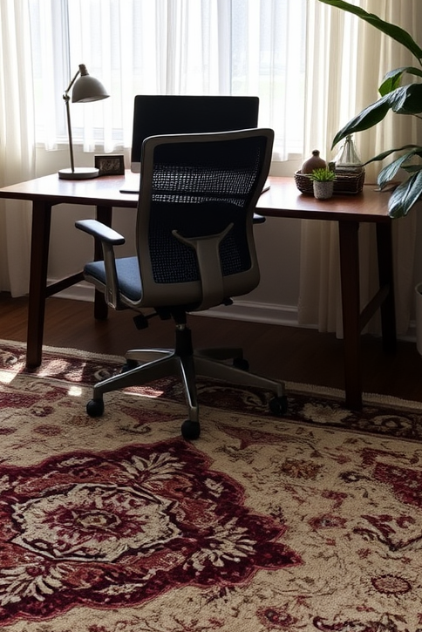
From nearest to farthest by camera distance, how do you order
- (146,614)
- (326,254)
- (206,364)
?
(146,614), (206,364), (326,254)

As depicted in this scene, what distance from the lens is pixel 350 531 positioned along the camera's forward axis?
8.55 ft

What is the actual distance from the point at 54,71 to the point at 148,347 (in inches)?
62.2

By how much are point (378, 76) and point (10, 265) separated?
2141 millimetres

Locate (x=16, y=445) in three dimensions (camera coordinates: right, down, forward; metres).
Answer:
(-0.66, 0.43, 3.11)

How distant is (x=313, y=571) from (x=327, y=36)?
244 centimetres

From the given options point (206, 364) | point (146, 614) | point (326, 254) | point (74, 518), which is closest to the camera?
point (146, 614)

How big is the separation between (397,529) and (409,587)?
275mm

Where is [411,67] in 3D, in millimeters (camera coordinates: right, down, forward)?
(796, -990, 3607)

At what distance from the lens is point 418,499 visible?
2.77m

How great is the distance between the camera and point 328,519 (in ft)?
8.75

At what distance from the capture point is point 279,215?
129 inches

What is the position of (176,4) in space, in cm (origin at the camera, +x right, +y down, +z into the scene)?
(-16, -147, 422)

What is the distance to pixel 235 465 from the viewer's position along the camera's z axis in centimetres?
298

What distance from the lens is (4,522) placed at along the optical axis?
2640 millimetres

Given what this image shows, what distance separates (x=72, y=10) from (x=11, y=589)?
310 centimetres

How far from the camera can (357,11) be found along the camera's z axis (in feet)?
10.8

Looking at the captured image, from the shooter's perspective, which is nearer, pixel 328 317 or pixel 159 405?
pixel 159 405

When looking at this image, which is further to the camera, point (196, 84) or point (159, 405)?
point (196, 84)

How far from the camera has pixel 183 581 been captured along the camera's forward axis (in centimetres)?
237

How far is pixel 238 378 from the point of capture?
338 centimetres

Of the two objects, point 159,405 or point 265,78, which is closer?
point 159,405

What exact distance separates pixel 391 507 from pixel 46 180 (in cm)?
206
